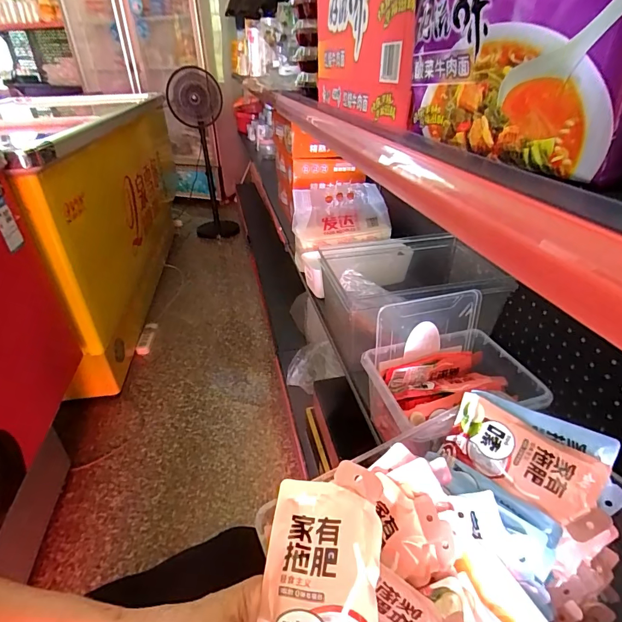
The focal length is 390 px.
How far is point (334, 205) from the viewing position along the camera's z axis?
102.6 centimetres

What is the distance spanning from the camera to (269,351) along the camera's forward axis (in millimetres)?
1563

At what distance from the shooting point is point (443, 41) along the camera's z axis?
0.295 m

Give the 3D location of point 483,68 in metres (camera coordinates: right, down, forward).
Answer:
(0.119, -0.167, 0.271)

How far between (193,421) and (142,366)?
410 millimetres

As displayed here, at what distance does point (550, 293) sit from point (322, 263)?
54.7cm

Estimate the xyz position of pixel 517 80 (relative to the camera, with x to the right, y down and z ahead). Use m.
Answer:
(0.131, -0.145, 0.247)

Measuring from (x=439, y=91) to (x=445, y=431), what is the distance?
333 mm

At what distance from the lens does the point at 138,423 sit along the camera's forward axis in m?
1.314

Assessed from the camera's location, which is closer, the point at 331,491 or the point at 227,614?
the point at 227,614

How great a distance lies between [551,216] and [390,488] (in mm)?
264

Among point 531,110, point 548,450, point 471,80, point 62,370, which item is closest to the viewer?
point 531,110

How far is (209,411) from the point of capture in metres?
1.339

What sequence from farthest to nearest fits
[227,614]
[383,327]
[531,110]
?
[383,327] > [531,110] > [227,614]

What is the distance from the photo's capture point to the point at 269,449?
47.18 inches

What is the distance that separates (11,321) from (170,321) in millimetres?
1079

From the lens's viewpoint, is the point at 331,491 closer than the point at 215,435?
Yes

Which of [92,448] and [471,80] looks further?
[92,448]

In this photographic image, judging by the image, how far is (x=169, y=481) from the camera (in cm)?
111.3

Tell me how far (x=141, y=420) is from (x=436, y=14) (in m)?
1.366

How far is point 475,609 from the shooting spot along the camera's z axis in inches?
11.91

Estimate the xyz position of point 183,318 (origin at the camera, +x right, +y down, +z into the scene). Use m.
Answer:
(-0.618, 0.038, 1.896)

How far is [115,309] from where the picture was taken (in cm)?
150.8
